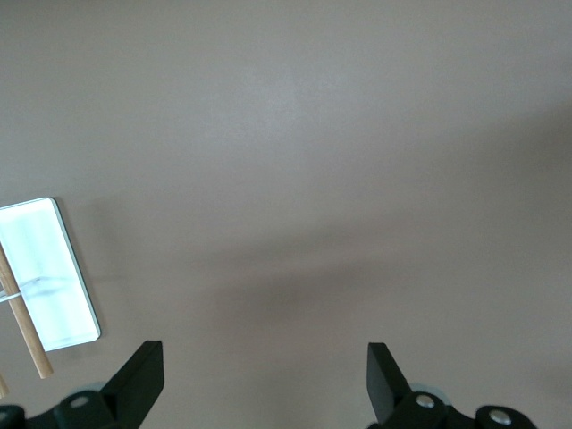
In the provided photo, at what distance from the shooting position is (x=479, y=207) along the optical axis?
494 millimetres

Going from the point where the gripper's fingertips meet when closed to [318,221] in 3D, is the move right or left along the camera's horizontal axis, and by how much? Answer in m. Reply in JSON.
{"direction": "right", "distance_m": 0.053}

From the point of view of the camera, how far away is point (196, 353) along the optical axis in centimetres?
54.3

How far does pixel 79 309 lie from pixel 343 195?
43.2 cm

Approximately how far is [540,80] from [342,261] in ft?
1.18

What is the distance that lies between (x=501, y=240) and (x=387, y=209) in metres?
0.18

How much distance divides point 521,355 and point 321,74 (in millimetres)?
527

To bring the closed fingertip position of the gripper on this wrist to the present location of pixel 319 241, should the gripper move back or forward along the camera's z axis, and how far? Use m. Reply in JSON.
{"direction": "forward", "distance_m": 0.339}

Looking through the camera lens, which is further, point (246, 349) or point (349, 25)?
point (246, 349)

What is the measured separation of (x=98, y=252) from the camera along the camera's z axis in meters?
0.51

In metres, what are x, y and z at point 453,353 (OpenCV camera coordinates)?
(0.260, 0.213, 0.542)

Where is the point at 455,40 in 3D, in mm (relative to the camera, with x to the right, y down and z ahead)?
(217, -231, 446)

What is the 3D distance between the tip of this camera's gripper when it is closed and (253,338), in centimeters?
39.7

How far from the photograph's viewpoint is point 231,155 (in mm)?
476

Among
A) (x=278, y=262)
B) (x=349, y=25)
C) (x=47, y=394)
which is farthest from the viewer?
(x=47, y=394)

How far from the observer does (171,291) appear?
52.0cm

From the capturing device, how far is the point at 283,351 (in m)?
0.54

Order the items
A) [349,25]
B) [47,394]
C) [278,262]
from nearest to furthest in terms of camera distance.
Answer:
[349,25] < [278,262] < [47,394]

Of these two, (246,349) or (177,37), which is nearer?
(177,37)

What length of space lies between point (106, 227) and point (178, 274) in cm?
12.3

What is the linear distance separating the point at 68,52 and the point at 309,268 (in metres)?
0.44

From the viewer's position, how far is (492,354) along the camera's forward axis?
0.54m

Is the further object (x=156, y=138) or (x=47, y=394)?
(x=47, y=394)

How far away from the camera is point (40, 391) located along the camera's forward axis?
0.56 metres

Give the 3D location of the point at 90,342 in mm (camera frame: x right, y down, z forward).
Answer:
(-310, 195, 537)

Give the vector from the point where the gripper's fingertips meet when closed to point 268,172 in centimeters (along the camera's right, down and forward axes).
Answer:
(-1.8, -12.5, 31.7)

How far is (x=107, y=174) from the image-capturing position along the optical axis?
0.48 meters
